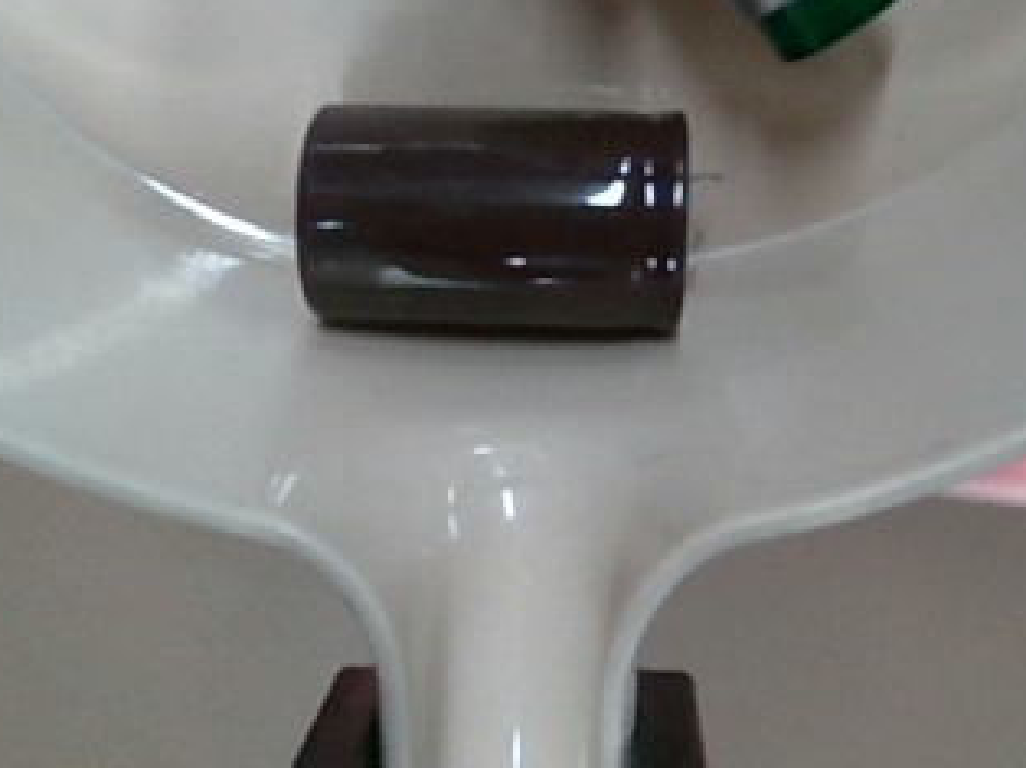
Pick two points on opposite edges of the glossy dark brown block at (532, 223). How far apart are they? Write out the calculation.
Real size ≈ 5.0 cm
Opposite edges: (295, 217), (687, 227)
Size in the image = √((687 - 295)² + (227 - 217)²) = 392 px
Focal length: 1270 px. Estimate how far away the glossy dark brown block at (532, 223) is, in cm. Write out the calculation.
Distance = focal length × real size / size in the image = 1270 × 5.0 / 392 = 16.2 cm
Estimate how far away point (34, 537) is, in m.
0.399
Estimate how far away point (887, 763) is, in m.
0.429
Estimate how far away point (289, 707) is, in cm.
41.8
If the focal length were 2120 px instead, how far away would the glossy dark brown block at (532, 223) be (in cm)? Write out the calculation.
Distance = focal length × real size / size in the image = 2120 × 5.0 / 392 = 27.0 cm
